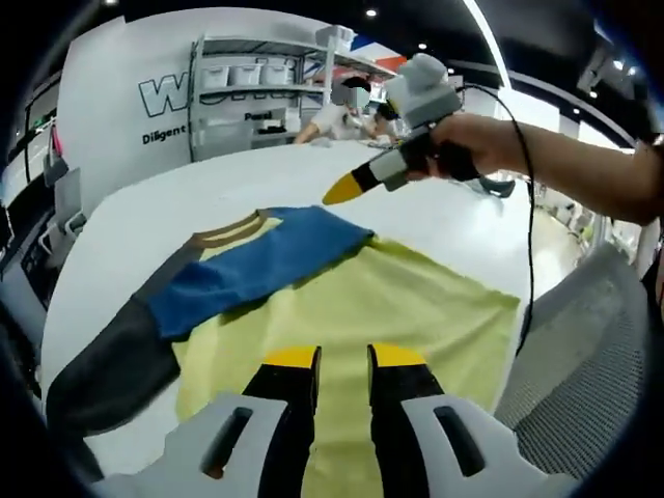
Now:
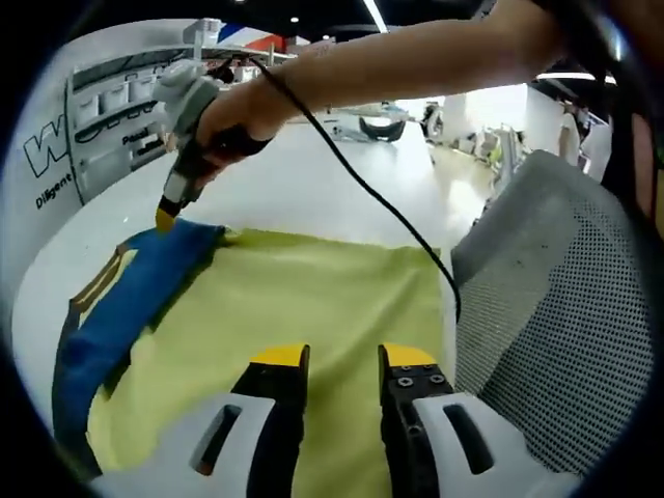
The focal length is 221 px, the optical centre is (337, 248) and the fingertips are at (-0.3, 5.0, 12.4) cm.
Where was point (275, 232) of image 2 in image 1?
[408, 248]
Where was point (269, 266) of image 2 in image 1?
[399, 272]
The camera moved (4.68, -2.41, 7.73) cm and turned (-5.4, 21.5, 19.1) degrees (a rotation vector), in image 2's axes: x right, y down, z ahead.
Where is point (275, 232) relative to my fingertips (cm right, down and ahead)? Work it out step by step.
Match in image 1: (408, 248)
Lens distortion: too large to triangulate
Estimated depth ≈ 23.9 cm
Right of the camera ≈ -6.9 cm
Down from the camera ≈ -1.8 cm
From the fingertips = (right, down, depth) − fingertips = (-6.9, -1.8, 23.9) − (-0.3, 5.0, 12.4) = (-6.6, -6.8, 11.5) cm
Between the fingers? no
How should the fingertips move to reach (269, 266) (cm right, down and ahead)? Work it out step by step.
Match in image 1: (399, 272)
Lens distortion: too large to triangulate
Estimated depth ≈ 20.8 cm
Right of the camera ≈ -6.7 cm
Down from the camera ≈ 1.7 cm
From the fingertips = (right, down, depth) − fingertips = (-6.7, 1.7, 20.8) − (-0.3, 5.0, 12.4) = (-6.4, -3.3, 8.4) cm
Between the fingers? no
